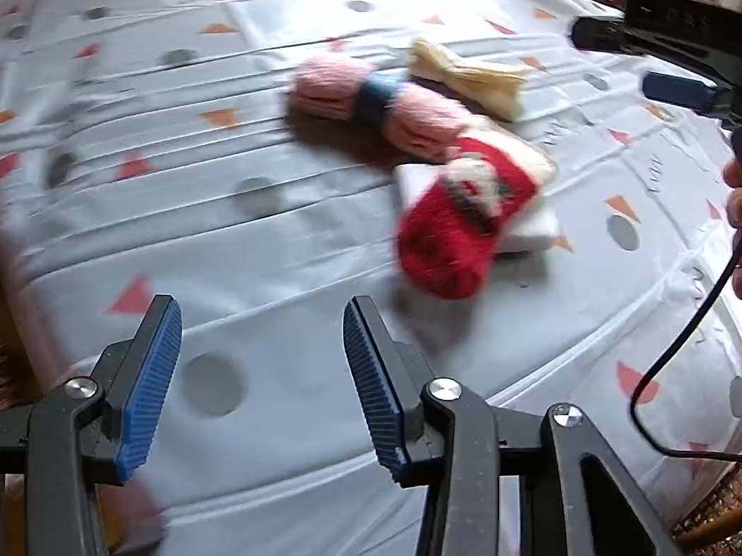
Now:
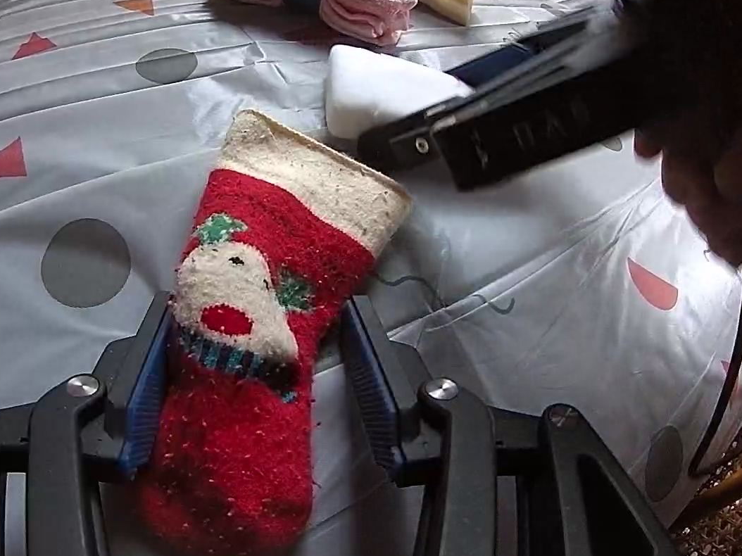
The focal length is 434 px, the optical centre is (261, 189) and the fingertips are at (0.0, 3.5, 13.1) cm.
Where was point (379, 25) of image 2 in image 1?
[436, 147]
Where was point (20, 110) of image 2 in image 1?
[136, 243]
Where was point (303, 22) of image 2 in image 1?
[370, 136]
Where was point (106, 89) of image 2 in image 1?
[209, 222]
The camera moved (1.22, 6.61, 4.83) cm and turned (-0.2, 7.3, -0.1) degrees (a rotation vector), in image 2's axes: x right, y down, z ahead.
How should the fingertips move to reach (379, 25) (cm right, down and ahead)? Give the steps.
Same point in image 1: (436, 147)
Lens distortion: too large to triangulate
Depth by eye ~ 22.4 cm
Right of the camera ~ 6.6 cm
Down from the camera ~ -9.2 cm
Offset = (right, down, depth) - fingertips = (6.6, -9.2, 22.4) - (0.0, 3.5, 13.1) = (6.6, -12.7, 9.3) cm
Would closing now pinch that exact spot? no
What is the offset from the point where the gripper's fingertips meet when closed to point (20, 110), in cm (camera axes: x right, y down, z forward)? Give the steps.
Same point in image 1: (136, 243)
Lens distortion: too large to triangulate
Depth by eye ~ 17.7 cm
Right of the camera ~ -11.2 cm
Down from the camera ~ -3.7 cm
Offset = (right, down, depth) - fingertips = (-11.2, -3.7, 17.7) - (0.0, 3.5, 13.1) = (-11.2, -7.2, 4.6) cm
Would closing now pinch that exact spot? no
